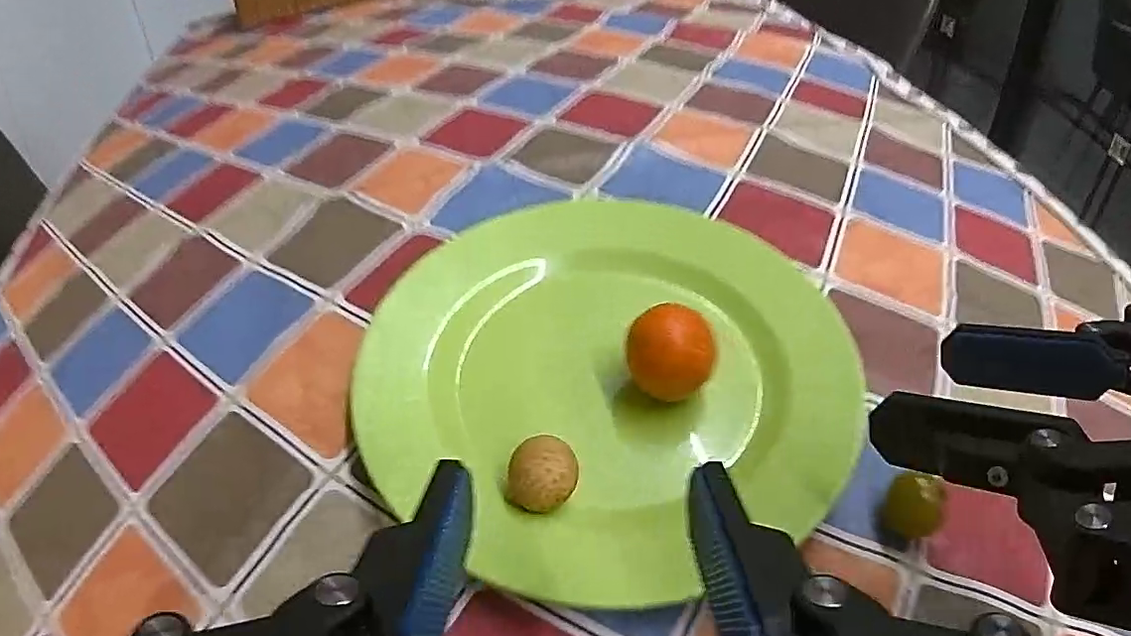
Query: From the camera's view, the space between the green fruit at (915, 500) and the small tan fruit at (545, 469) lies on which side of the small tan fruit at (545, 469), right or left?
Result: right
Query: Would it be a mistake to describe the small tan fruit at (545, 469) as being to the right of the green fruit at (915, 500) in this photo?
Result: yes
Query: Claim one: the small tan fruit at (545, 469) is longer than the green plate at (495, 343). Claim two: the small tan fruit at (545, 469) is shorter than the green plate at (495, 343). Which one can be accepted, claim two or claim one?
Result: claim two
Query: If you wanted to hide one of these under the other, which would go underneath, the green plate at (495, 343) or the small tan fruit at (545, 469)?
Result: the small tan fruit
